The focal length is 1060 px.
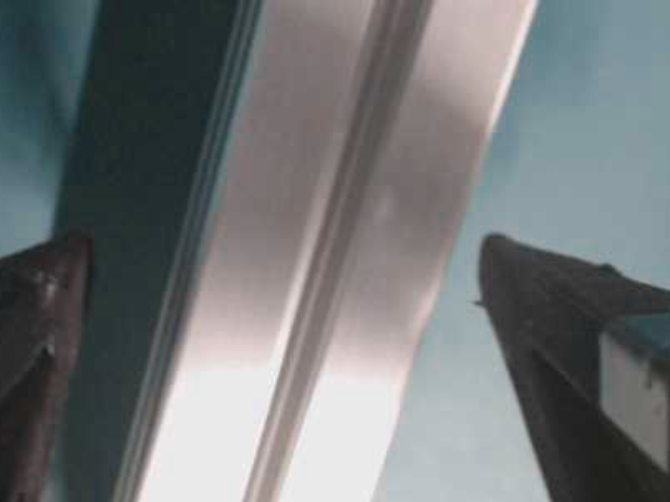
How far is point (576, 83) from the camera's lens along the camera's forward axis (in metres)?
0.19

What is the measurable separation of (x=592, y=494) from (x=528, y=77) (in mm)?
83

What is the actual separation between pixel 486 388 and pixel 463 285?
2.3cm

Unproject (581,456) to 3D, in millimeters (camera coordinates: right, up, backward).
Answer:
(30, -25, -132)

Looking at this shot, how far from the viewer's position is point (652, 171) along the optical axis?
19.4 cm

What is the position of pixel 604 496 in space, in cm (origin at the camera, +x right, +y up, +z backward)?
(3.2, -2.9, -12.7)

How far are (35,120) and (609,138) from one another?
101mm

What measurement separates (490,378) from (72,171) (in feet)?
0.29

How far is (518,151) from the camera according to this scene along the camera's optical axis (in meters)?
0.19

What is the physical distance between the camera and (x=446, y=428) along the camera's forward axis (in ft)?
0.69

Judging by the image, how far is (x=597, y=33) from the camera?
183mm

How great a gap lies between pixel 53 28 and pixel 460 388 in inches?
3.98

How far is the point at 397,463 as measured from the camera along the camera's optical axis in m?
0.21

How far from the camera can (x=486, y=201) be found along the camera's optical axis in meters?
0.19

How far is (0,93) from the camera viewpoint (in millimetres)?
175

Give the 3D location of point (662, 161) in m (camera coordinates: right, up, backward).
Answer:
(0.060, 0.016, -0.193)

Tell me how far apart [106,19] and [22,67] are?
0.02m

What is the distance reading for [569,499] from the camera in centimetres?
13.2
